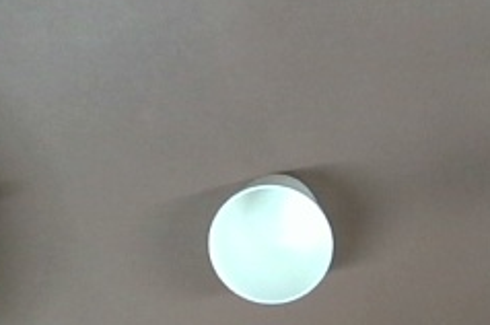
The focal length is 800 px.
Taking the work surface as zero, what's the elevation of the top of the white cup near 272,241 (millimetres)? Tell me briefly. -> It reaches 83 millimeters.
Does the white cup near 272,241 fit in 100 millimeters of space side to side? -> yes
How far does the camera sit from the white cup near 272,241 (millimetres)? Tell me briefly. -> 498 millimeters, roughly.
